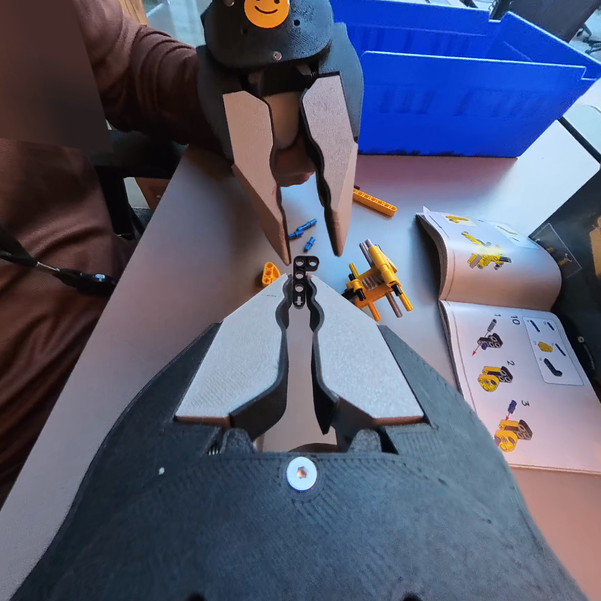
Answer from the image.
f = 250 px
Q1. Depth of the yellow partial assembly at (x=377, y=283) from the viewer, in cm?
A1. 19.8 cm

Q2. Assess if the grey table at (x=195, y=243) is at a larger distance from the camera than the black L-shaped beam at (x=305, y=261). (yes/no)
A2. Yes

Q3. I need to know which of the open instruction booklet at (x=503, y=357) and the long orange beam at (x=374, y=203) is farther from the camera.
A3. The long orange beam

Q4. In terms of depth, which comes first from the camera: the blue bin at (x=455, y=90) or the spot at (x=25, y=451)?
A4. The spot at (x=25, y=451)

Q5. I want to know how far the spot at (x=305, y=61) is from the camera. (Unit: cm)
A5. 14.5 cm

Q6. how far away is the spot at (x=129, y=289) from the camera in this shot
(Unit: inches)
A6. 8.0 in

